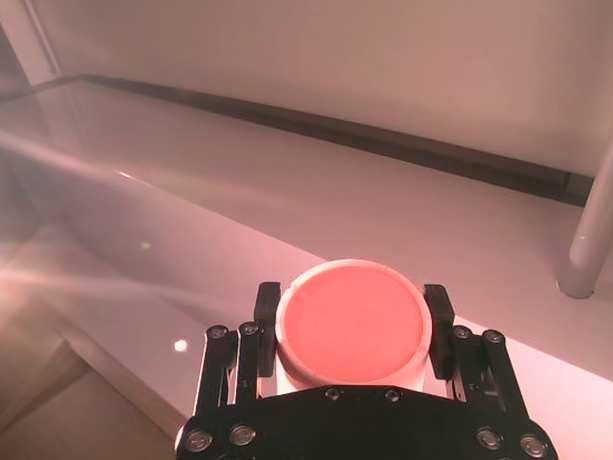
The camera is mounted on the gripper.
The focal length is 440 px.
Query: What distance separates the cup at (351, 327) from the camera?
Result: 15.3 cm
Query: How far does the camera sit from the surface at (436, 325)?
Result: 15.7 cm
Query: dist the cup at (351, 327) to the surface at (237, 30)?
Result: 110.5 cm
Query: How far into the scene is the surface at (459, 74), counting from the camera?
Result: 82.1 cm
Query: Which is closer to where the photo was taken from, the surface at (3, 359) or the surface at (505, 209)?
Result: the surface at (505, 209)
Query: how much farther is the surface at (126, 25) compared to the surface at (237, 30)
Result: 27.7 cm
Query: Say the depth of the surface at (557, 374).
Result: 57.0 cm
